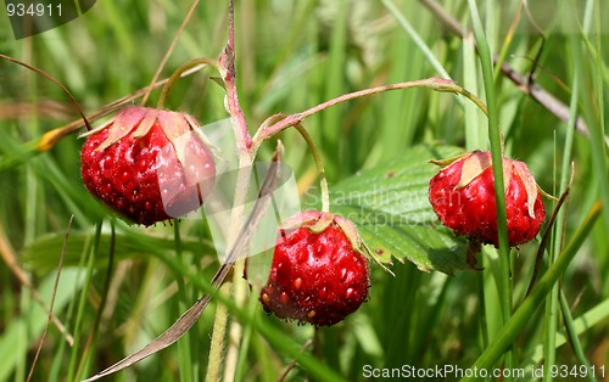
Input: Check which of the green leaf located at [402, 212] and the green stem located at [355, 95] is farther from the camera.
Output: the green leaf
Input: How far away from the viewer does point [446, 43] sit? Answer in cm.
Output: about 17.7 cm
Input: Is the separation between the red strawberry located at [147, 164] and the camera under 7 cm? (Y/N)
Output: N
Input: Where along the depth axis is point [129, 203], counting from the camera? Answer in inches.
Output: about 4.5 in
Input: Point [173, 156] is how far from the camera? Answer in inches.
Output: about 4.5 in
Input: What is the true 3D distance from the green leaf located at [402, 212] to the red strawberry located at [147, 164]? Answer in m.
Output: about 0.041 m
